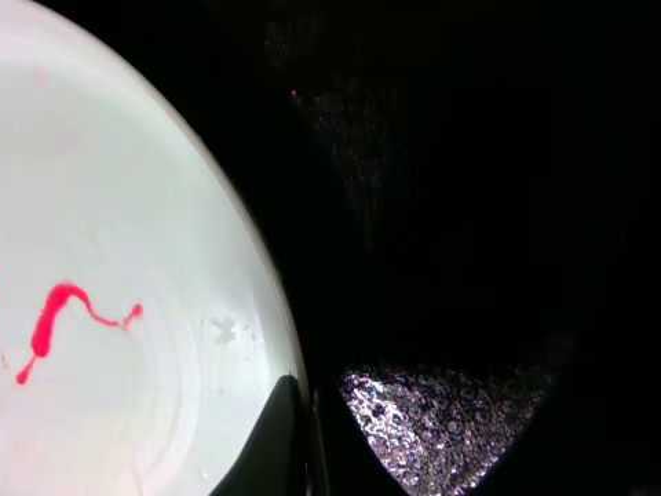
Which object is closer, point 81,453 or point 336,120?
point 336,120

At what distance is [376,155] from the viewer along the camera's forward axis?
0.311 feet

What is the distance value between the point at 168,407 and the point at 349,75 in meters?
0.090

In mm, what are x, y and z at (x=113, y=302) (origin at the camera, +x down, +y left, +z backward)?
(14, 54, -107)

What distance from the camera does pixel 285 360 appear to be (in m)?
0.102

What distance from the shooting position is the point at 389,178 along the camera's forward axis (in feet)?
0.313

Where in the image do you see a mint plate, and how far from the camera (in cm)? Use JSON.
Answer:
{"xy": [91, 179], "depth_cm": 10.0}

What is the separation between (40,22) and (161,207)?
5.1 cm

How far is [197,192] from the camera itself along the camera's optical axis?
0.316ft

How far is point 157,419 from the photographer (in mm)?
112

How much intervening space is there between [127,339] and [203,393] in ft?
0.077

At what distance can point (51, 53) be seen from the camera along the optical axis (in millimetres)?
96

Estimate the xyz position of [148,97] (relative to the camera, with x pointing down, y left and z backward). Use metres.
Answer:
(-0.033, 0.040, -0.094)

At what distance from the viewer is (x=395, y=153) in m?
0.094

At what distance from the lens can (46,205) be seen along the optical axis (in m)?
0.105

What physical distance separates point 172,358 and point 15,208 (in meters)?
0.056

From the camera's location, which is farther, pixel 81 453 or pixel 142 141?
pixel 81 453
